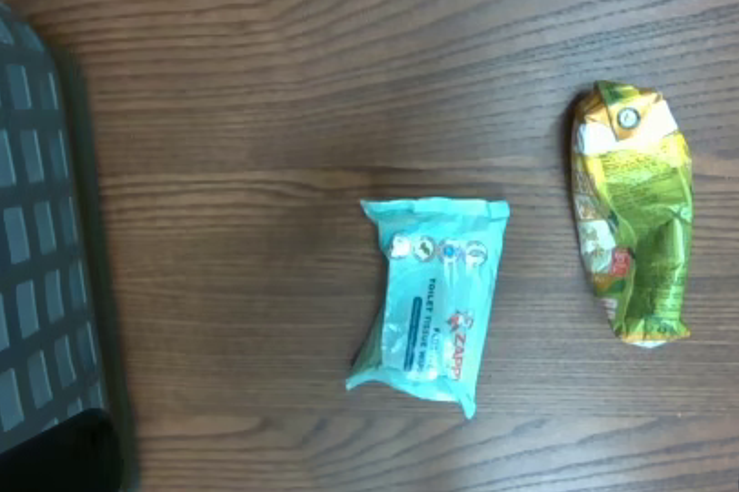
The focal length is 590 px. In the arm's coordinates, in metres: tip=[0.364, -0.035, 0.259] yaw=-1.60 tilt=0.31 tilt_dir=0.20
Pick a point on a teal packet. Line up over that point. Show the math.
Teal packet: pixel (441, 234)
Spot straight below the gripper: (449, 227)
Error right in the picture ≈ -0.005 m
Error up in the picture ≈ -0.003 m
Picture right, in the arm's axes = (cos(yaw), sin(yaw)) = (cos(-1.60), sin(-1.60)) = (-0.029, -1.000)
Picture up, in the arm's axes = (-sin(yaw), cos(yaw)) = (1.000, -0.029)
Move = error right × picture right + error up × picture up = -0.005 × (-0.029, -1.000) + (-0.003) × (1.000, -0.029) = (-0.003, 0.005) m
New position = tip + move = (0.364, -0.035) + (-0.003, 0.005) = (0.361, -0.030) m
Distance to move = √((-0.003)² + 0.005²) = 0.006 m
Already lined up (within 0.02 m)? 0.006 < 0.02, so yes
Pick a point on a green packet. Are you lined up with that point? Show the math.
Green packet: pixel (630, 152)
Spot straight below the gripper: (449, 227)
Error right in the picture ≈ 0.090 m
Error up in the picture ≈ 0.046 m
Picture right, in the arm's axes = (cos(yaw), sin(yaw)) = (cos(-1.60), sin(-1.60)) = (-0.029, -1.000)
Picture up, in the arm's axes = (-sin(yaw), cos(yaw)) = (1.000, -0.029)
Move = error right × picture right + error up × picture up = 0.090 × (-0.029, -1.000) + 0.046 × (1.000, -0.029) = (0.043, -0.091) m
New position = tip + move = (0.364, -0.035) + (0.043, -0.091) = (0.407, -0.126) m
Distance to move = √(0.043² + (-0.091)²) = 0.101 m
Lined up (within 0.02 m)? 0.101 ≥ 0.02, so no
